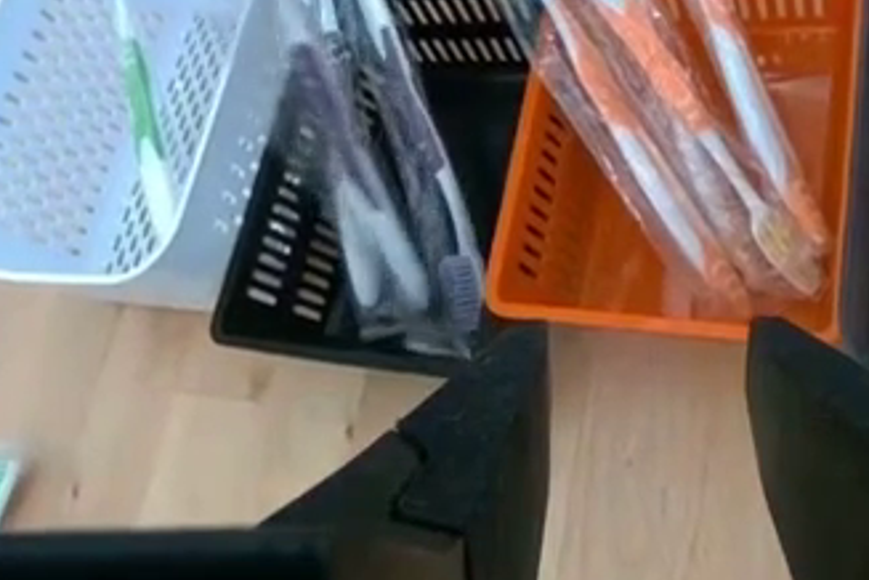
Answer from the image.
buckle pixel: Not found
wrapped toothbrush pixel: (x=352, y=83)
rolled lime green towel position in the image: Not in this picture
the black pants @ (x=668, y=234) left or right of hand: Not in this picture
orange tray position in the image: (x=572, y=216)
